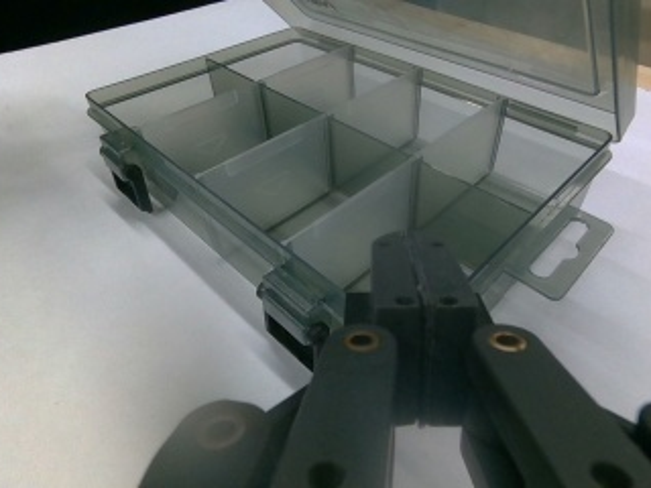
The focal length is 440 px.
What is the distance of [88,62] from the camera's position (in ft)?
1.190

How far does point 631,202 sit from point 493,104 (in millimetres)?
83

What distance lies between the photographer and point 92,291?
0.182 m

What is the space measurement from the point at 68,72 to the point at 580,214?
36.5 cm

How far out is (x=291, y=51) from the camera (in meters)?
0.264

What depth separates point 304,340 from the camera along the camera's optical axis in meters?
0.123

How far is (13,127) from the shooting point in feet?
0.947

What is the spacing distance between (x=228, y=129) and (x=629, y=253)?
0.608 feet

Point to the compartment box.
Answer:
[344,192]

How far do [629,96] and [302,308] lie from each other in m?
0.134

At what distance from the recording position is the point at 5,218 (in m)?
0.221

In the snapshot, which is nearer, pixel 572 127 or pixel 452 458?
pixel 452 458

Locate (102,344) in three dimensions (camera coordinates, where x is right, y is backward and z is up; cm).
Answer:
(-7.7, -16.2, -3.5)

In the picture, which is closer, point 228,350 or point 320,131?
point 228,350

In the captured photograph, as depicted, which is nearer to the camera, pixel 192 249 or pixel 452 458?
pixel 452 458

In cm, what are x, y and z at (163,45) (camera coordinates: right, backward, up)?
(-13.2, -37.7, 16.4)

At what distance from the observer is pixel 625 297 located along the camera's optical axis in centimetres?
15.5

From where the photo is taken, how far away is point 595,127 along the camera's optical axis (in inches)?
6.32
